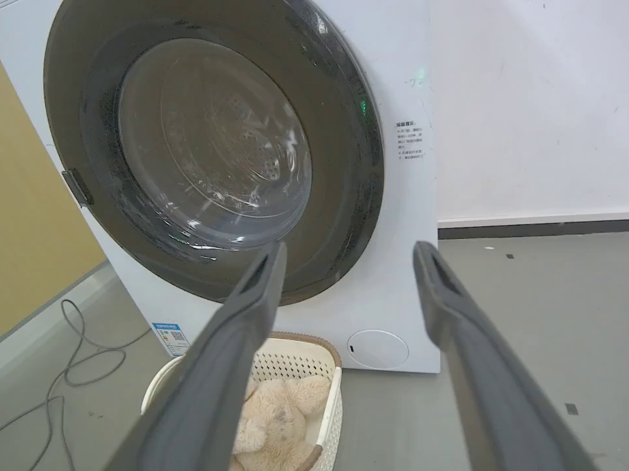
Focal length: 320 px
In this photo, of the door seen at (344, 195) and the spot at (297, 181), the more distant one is the spot at (297, 181).
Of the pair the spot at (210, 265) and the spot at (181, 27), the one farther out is the spot at (210, 265).
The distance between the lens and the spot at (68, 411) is 76.3 centimetres.
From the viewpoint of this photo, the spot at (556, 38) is 67.3 centimetres away.
